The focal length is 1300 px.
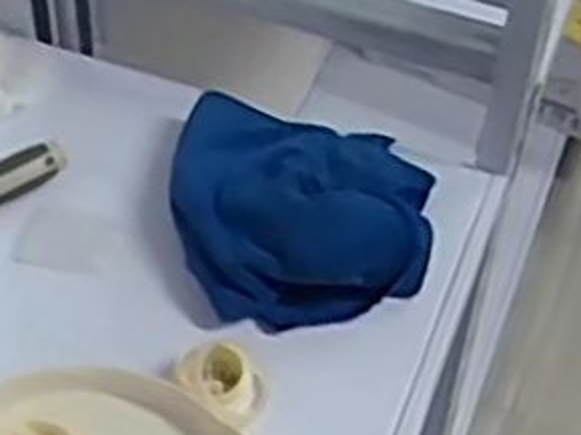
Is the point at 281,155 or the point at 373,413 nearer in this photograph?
the point at 281,155

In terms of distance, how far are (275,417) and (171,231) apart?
0.169m

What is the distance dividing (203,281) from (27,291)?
120mm

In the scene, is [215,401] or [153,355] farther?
[153,355]

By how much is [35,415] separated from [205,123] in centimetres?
24.5

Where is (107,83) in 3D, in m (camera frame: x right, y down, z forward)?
(-0.140, -0.103, 0.996)

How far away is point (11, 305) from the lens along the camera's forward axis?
2.795 ft

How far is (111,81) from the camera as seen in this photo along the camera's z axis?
998mm

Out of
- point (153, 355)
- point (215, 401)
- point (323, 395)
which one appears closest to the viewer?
point (215, 401)

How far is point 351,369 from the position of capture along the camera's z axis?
95.9cm

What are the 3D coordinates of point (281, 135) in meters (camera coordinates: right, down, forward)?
(-0.006, -0.056, 0.893)

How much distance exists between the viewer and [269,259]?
2.640ft

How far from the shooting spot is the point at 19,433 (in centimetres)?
76.5

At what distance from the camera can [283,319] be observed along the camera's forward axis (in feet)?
2.701

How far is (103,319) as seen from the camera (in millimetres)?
852

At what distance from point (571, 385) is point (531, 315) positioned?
0.498 ft

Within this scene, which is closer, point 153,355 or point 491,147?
point 153,355

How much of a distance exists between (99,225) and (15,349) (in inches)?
4.07

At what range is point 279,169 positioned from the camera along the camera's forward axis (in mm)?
854

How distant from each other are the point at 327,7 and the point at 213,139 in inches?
5.02

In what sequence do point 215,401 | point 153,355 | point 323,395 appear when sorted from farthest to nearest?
point 323,395
point 153,355
point 215,401

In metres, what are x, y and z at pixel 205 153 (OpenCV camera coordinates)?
(-0.057, -0.043, 0.876)

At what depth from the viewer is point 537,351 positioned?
2341 millimetres
